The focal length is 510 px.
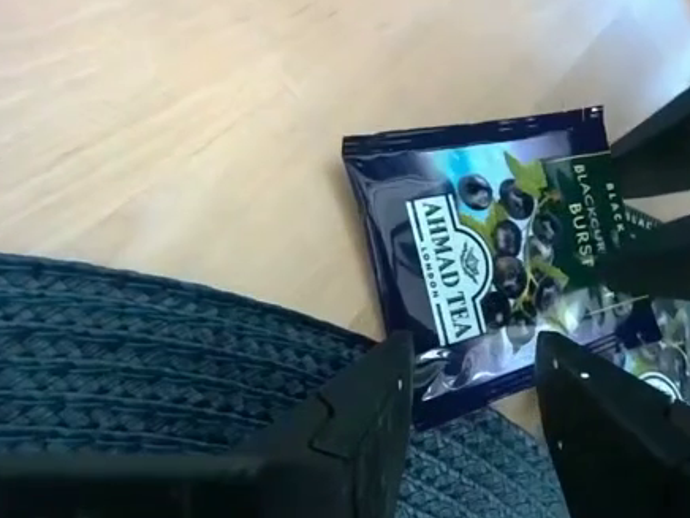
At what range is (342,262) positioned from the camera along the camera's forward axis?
106mm

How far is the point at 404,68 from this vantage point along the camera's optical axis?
0.384 ft

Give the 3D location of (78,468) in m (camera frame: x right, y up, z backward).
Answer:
(-0.018, -0.014, -0.037)

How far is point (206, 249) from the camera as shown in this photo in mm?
96

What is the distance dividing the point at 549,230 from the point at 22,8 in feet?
0.369

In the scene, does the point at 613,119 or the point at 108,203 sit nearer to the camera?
the point at 108,203

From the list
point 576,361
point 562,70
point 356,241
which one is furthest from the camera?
point 562,70

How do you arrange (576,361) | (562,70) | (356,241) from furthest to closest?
1. (562,70)
2. (356,241)
3. (576,361)

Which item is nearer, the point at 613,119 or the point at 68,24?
the point at 68,24

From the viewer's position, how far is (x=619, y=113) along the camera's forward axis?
14.7 centimetres

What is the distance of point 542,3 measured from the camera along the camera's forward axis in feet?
0.448

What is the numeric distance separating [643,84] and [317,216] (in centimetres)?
12.2

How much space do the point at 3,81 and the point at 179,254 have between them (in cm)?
3.7

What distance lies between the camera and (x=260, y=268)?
99 millimetres

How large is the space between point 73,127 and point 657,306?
5.51 inches

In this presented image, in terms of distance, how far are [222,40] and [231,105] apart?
1.3 centimetres

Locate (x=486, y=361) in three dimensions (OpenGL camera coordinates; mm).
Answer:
(31, -23, -110)

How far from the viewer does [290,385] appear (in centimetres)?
9.3

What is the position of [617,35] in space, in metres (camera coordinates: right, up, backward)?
(0.086, 0.070, -0.151)

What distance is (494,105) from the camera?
5.00 inches

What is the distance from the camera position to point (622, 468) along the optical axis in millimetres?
62

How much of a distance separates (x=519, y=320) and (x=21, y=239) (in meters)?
0.096

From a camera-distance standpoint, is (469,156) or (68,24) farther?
(469,156)
